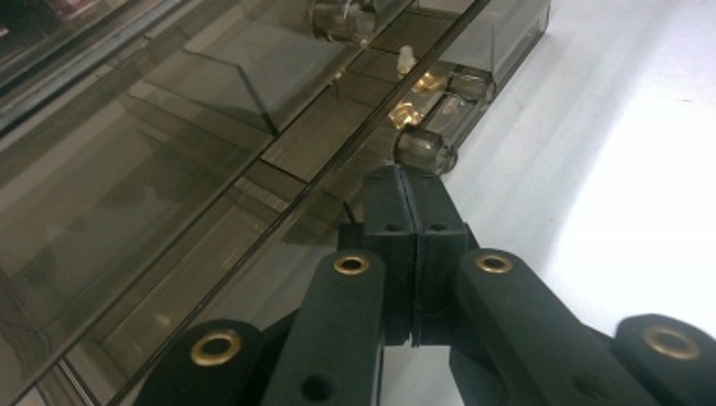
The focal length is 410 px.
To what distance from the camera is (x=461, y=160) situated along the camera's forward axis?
0.541 ft

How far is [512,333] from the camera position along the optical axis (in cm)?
5.5

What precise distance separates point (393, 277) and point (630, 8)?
0.661 ft

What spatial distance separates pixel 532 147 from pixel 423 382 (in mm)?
99

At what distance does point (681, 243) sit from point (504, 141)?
0.070m

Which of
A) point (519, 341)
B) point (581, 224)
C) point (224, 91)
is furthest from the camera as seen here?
point (581, 224)

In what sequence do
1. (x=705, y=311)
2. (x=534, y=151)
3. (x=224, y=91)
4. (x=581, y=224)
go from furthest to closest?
(x=534, y=151)
(x=581, y=224)
(x=705, y=311)
(x=224, y=91)

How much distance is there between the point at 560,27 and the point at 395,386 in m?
0.184

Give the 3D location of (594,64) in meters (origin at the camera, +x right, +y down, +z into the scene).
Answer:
(0.105, -0.061, 0.178)

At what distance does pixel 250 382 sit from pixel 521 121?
154mm

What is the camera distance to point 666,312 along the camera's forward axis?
0.375ft

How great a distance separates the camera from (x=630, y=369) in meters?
0.053

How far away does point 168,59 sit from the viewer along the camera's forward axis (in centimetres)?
6.7

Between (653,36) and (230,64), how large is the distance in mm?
194

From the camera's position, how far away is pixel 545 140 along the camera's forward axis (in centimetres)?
16.0

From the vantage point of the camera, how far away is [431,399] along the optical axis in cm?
11.7

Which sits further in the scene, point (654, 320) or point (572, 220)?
point (572, 220)

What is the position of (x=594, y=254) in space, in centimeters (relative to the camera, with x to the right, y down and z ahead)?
(7.7, 1.7, 12.9)

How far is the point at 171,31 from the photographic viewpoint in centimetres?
6.5

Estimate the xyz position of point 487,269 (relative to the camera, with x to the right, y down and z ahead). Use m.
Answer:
(0.022, 0.012, 0.070)

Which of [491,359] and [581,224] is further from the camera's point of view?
[581,224]

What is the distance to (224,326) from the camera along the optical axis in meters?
0.064
